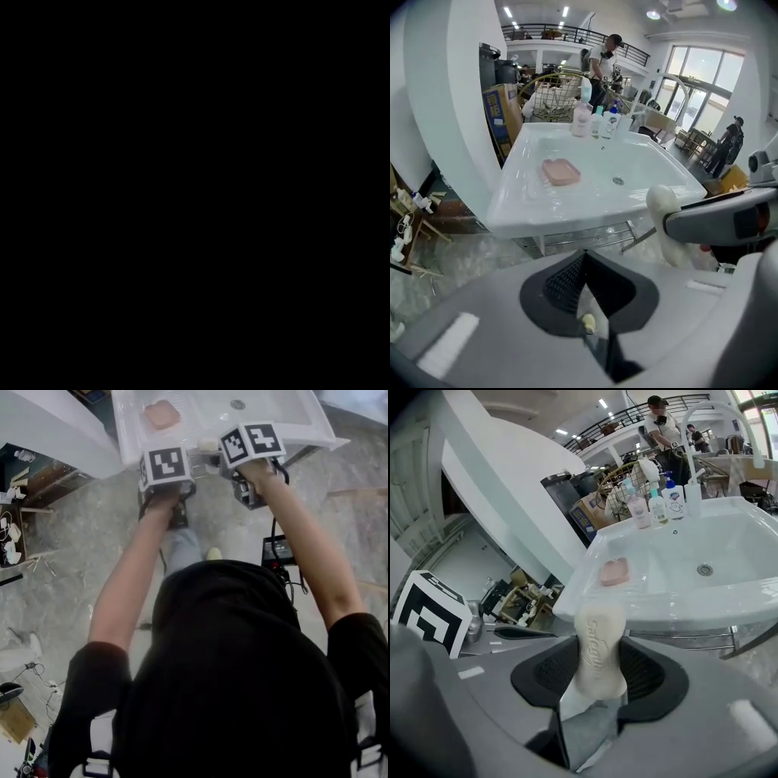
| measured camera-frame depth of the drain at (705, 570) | 0.289 m |
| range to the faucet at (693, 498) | 0.223 m |
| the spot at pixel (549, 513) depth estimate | 0.620 m |
